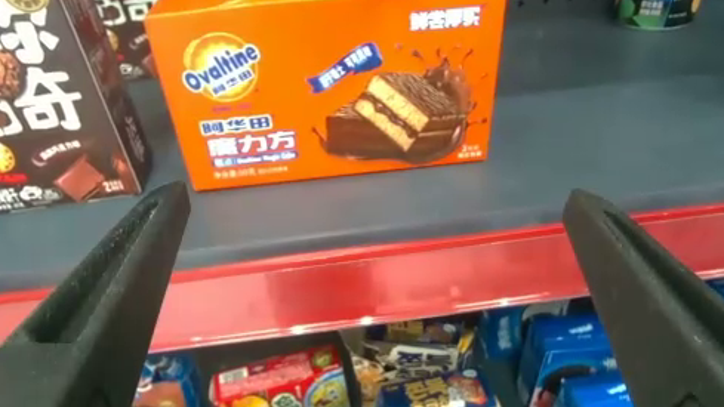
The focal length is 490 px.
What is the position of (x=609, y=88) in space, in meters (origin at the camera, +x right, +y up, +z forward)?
(0.184, 0.086, 0.375)

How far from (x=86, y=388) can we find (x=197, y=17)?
200 millimetres

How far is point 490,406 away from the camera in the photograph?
452mm

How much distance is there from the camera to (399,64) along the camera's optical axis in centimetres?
25.9

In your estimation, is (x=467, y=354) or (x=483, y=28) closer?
(x=483, y=28)

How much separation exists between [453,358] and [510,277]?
281 mm

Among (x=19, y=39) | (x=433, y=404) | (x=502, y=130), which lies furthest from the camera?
(x=433, y=404)

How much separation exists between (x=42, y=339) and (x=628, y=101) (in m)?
0.38

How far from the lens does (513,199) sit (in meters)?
0.27

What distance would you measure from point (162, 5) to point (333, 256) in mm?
150

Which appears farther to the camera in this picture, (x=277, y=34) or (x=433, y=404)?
(x=433, y=404)

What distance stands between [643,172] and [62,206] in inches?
13.60

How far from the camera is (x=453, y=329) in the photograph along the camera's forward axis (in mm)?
530

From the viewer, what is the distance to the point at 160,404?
0.56m

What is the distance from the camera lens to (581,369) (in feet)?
1.77

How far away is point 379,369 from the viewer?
534mm

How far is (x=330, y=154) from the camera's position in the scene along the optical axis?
0.935 feet

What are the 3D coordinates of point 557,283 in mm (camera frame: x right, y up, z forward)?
(104, -43, 262)

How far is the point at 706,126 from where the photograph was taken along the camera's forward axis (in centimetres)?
32.6

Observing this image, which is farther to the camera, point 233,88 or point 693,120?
point 693,120

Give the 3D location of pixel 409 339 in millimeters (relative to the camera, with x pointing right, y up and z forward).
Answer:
(51, -146, 518)

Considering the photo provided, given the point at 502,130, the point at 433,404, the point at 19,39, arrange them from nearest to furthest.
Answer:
the point at 19,39
the point at 502,130
the point at 433,404

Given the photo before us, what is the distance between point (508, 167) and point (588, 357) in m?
0.35
